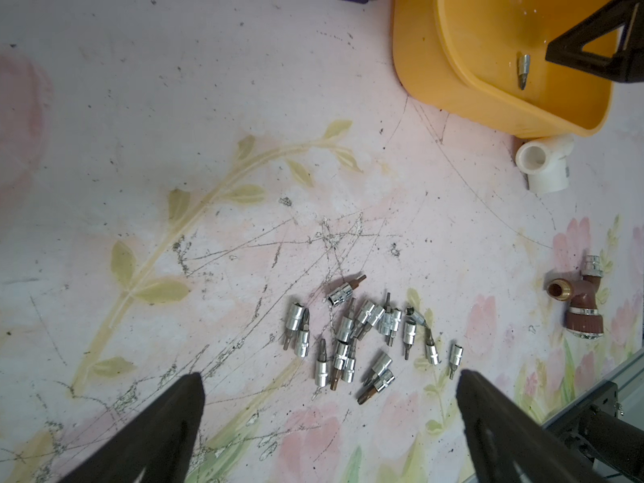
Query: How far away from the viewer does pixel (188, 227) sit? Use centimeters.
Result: 17.9cm
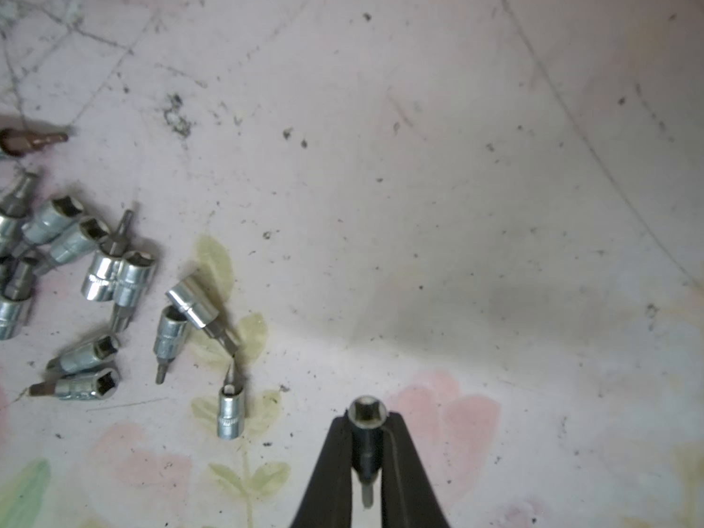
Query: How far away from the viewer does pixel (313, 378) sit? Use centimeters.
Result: 13.3cm
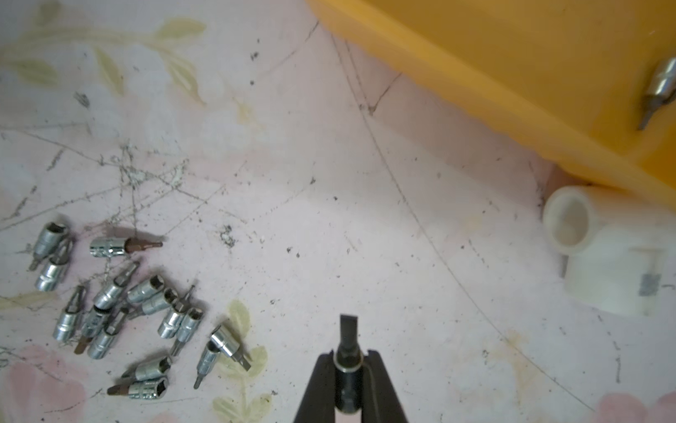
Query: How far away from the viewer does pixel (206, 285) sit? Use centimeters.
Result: 18.1cm
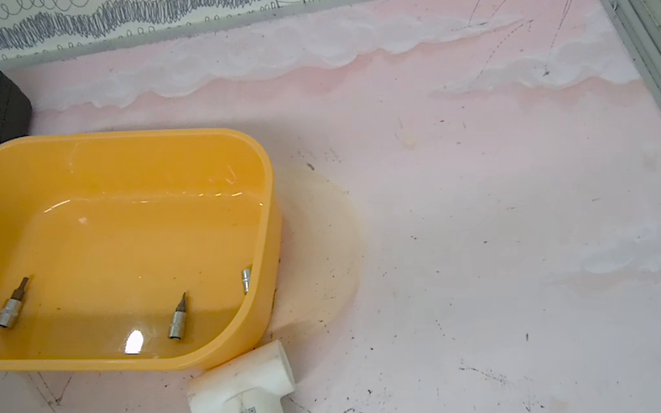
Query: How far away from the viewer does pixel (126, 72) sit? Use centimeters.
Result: 49.3cm
